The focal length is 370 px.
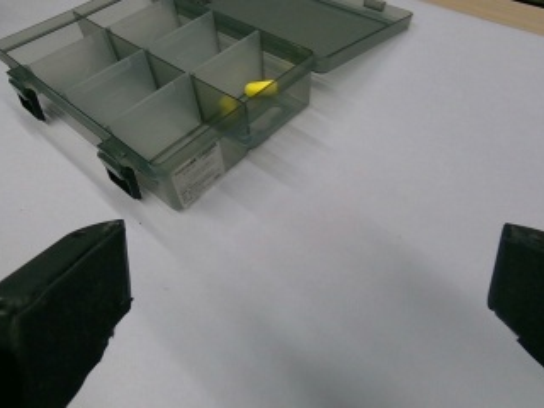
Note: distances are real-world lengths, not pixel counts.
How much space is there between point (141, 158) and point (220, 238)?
2.34 inches

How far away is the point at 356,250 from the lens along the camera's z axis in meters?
0.196

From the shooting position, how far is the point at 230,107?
0.732ft

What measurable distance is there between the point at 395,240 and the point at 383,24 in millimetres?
217

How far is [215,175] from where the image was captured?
0.732ft

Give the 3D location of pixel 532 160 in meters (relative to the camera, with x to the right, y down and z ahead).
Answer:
(0.159, -0.026, 0.223)

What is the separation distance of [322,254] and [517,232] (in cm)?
12.1

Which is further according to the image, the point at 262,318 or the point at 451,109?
the point at 451,109

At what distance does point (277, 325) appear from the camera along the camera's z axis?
175 mm

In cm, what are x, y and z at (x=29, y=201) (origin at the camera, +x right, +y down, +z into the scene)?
(-15.3, -0.2, 23.1)

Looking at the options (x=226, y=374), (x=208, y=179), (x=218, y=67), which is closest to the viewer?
(x=226, y=374)

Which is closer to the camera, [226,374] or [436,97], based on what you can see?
[226,374]

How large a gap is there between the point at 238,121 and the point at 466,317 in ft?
0.495

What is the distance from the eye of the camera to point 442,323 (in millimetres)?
170

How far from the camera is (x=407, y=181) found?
0.221m

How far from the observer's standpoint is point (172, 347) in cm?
17.3

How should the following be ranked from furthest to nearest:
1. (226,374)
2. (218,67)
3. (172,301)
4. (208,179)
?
(218,67) → (208,179) → (172,301) → (226,374)

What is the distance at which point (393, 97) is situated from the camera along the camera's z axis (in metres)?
0.268

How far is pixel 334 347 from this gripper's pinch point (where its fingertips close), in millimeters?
83

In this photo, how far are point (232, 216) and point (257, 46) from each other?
0.130 meters

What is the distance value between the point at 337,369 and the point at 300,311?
31mm

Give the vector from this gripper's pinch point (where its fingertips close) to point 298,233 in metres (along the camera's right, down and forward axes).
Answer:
(0.006, 0.010, 0.092)

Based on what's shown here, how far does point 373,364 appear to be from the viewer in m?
0.162

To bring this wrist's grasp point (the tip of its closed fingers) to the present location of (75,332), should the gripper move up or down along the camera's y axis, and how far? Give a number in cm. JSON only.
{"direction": "down", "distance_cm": 1.7}

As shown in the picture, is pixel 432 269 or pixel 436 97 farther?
pixel 436 97

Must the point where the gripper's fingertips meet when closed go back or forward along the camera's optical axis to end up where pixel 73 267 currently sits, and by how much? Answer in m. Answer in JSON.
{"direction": "back", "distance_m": 0.046}

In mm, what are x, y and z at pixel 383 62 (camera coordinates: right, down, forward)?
(89, -114, 294)
